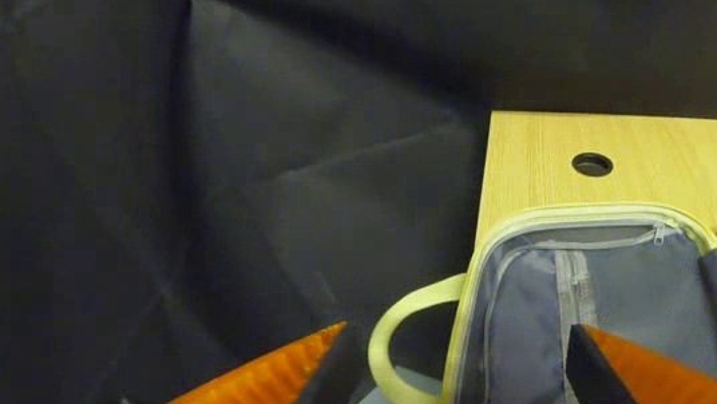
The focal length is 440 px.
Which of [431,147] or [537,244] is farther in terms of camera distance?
[431,147]

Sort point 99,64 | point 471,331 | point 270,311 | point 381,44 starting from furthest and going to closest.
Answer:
point 270,311, point 381,44, point 99,64, point 471,331

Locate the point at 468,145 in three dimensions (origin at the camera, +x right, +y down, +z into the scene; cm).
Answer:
(19.0, -11.2, 71.7)

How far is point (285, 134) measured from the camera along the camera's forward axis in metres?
0.66

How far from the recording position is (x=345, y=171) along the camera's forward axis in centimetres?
71.0

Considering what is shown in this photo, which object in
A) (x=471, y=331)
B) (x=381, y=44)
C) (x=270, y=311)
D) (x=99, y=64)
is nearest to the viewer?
(x=471, y=331)

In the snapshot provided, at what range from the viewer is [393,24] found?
552 millimetres

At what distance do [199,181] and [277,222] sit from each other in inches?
6.15

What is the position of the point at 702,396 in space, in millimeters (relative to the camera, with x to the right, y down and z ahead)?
(83, 62, 73)

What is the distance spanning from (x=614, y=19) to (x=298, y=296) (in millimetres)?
748

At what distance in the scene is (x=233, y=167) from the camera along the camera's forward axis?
66.7cm

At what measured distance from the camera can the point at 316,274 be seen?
78.7cm

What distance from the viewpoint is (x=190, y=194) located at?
0.62 meters

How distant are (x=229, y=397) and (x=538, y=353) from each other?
273mm

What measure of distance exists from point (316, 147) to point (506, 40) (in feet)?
1.14

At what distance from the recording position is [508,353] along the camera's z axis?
302 millimetres

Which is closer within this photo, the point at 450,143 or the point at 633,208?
the point at 633,208

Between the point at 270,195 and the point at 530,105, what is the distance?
456mm

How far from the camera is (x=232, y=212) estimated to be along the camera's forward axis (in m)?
0.69

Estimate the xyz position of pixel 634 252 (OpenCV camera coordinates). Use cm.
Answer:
(26.6, 6.3, 35.4)

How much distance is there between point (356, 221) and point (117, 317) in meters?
0.44

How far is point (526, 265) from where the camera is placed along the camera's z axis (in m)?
0.38

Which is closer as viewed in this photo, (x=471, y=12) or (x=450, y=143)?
(x=471, y=12)
